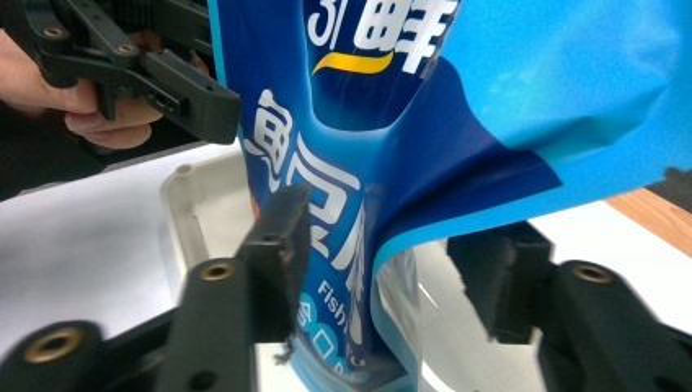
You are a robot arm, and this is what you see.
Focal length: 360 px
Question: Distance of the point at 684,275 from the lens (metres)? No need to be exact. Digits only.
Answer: 0.26

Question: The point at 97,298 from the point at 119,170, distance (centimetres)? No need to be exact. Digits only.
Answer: 16

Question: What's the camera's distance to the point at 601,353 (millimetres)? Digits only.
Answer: 50

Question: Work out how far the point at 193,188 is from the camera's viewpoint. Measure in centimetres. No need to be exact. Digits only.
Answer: 32

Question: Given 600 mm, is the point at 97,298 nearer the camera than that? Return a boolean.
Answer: True

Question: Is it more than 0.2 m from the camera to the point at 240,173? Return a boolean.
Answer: True

